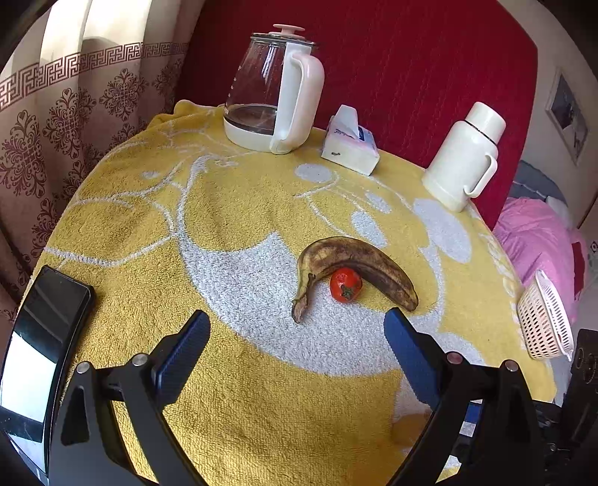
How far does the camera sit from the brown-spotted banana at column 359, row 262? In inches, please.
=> 7.7 inches
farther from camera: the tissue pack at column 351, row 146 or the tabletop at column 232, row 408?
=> The tissue pack
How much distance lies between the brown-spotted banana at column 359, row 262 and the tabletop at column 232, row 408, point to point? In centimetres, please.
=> 15.2 centimetres
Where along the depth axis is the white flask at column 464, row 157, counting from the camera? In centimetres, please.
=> 33.9 centimetres
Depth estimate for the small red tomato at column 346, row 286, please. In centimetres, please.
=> 17.4 centimetres
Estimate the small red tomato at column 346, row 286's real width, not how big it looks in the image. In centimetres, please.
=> 2.6 centimetres
